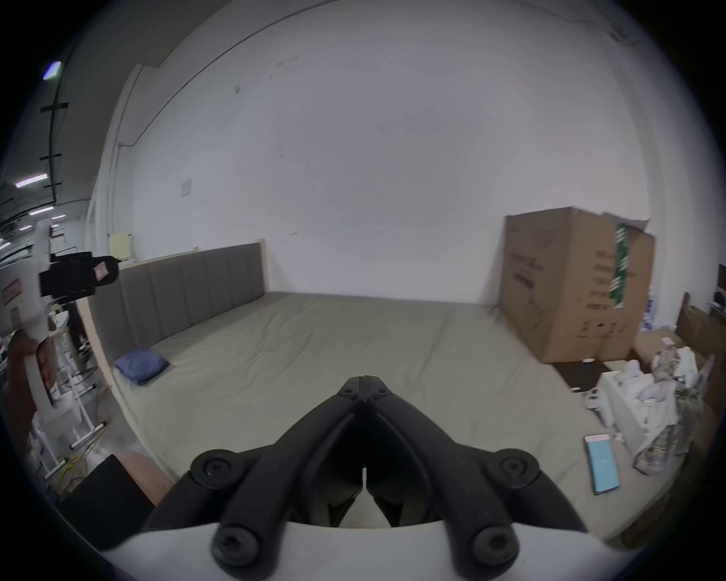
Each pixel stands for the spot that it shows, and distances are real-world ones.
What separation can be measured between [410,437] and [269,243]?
5.094 ft

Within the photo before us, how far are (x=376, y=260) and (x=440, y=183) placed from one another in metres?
0.564

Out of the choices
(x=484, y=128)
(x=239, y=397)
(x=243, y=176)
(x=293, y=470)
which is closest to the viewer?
(x=293, y=470)

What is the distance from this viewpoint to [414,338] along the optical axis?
0.761 meters

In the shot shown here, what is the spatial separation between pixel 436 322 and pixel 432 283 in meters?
0.340

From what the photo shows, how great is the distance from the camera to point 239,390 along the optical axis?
47.6 centimetres

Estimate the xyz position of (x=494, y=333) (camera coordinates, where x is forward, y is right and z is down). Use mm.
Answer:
(759, 533, 171)

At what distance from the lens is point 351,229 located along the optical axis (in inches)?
48.12

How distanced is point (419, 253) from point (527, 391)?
879 millimetres

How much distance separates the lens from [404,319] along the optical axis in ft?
3.065

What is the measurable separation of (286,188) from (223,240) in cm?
75.0

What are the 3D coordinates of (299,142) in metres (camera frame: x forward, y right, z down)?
(1.156, -0.415, -0.972)

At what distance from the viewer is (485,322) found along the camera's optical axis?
860mm

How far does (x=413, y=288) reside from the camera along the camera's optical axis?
3.961 ft

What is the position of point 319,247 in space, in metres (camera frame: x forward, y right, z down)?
(1.307, -0.270, -0.271)

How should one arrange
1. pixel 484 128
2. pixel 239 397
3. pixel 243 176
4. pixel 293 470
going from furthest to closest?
pixel 243 176, pixel 484 128, pixel 239 397, pixel 293 470

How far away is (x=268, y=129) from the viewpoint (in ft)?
3.864

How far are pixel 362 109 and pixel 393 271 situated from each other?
40.38 inches

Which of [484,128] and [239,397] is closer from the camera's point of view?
[239,397]

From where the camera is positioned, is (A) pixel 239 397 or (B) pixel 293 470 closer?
(B) pixel 293 470

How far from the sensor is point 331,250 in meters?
1.291

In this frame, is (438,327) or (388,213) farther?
(388,213)

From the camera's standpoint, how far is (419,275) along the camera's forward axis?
118.0 cm
